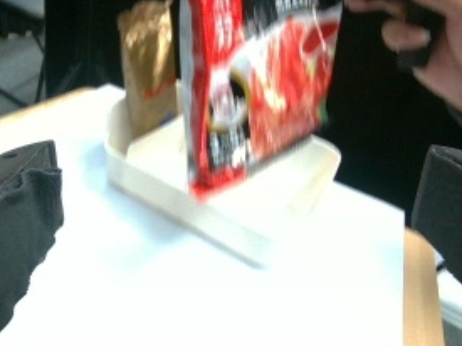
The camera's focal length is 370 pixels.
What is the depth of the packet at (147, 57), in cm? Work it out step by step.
Physical size ≈ 13.9 cm
Opposite edges: (144, 0), (151, 129)
Size in pixels = sqrt((151 - 144)^2 + (129 - 0)^2) = 129 px
Distance from the camera = focal length * physical size / size in pixels = 370 * 13.9 / 129 = 39.9 cm
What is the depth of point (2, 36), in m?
2.403
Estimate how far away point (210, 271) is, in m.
0.343
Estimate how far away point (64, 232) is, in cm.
34.5
